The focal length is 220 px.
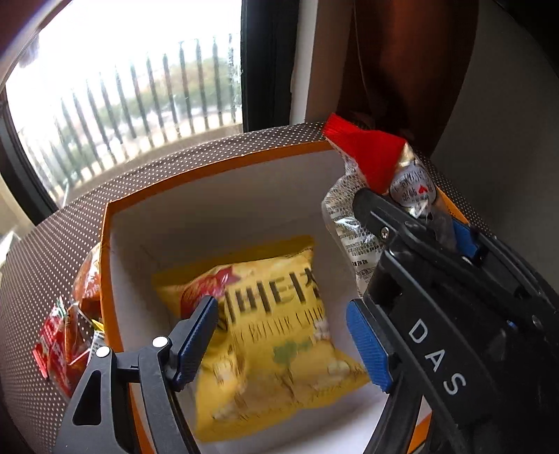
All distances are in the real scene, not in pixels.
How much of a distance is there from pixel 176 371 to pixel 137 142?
587 millimetres

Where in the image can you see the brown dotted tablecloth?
[52, 244]

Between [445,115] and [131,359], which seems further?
[445,115]

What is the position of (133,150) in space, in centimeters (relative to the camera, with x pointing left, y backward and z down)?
(39.4, -43.6, -24.6)

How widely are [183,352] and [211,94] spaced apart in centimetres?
57.2

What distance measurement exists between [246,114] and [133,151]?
1.057ft

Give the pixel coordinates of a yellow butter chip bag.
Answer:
(266, 377)

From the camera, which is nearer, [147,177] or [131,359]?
[131,359]

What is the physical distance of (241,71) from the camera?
0.407 m

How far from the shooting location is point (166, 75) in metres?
0.329

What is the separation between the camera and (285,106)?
476 millimetres

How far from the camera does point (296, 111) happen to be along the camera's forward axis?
0.480 m

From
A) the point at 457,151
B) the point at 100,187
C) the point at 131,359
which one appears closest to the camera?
the point at 131,359

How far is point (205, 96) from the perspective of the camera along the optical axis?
429 millimetres

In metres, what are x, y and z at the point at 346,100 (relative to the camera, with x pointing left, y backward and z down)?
(-0.161, -0.451, -0.367)

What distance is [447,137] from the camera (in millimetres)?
384

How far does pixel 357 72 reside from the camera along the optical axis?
0.383 m

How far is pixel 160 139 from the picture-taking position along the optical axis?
0.461 metres

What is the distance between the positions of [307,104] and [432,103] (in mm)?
305
